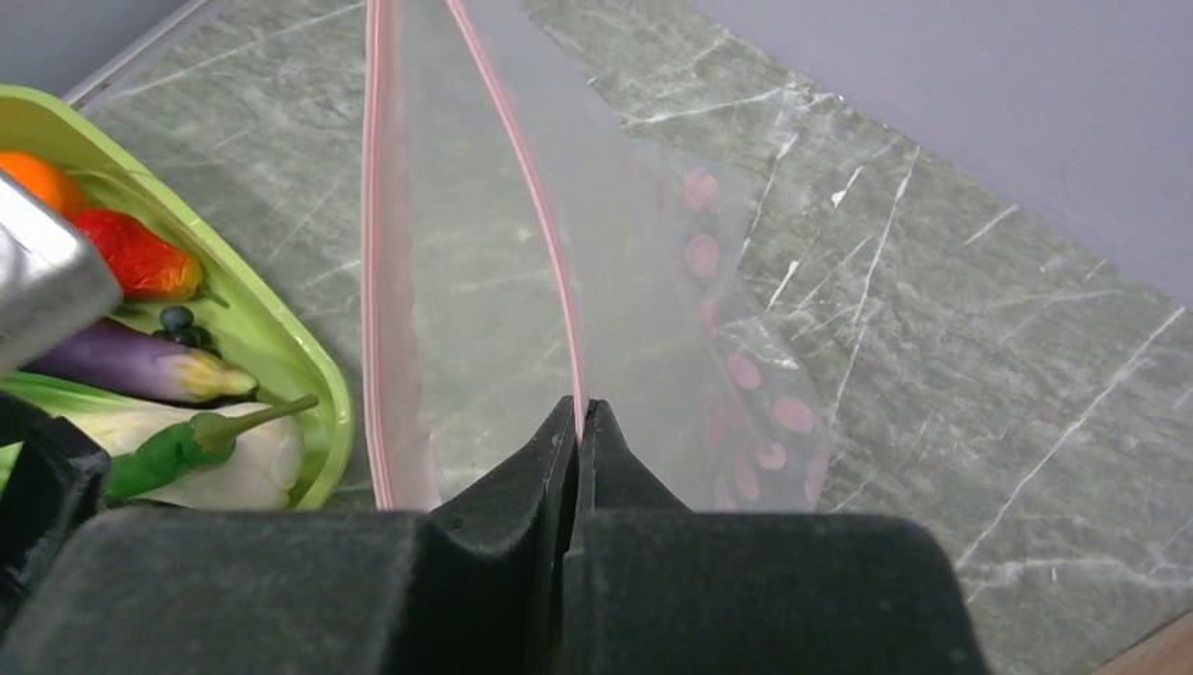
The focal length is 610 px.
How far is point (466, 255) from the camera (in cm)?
41.4
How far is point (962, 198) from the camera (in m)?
0.500
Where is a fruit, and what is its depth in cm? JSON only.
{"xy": [64, 186], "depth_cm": 38.9}
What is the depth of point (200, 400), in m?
0.348
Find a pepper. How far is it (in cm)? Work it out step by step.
Position in the image: (192, 443)
Edge pixels: (199, 414), (218, 463)
Size in pixels = sqrt((218 - 199)^2 + (463 - 414)^2) = 53 px
Actual size ≈ 2.4 cm
Distance = focal length * actual size / size in pixels = 610 * 2.4 / 53 = 27.6 cm
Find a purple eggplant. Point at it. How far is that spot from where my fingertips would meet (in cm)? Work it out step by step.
Where the fingertips would meet: pixel (583, 411), depth ≈ 14.9 cm
Purple eggplant: pixel (117, 359), depth ≈ 34.0 cm
Forward = object depth - fingertip depth = 34.0 - 14.9 = 19.1 cm
Right of the fingertips ≈ -27.1 cm
Down from the fingertips ≈ -0.5 cm
Straight-line distance = sqrt(forward^2 + right^2 + down^2) = sqrt(19.1^2 + (-27.1)^2 + (-0.5)^2) = 33.2 cm
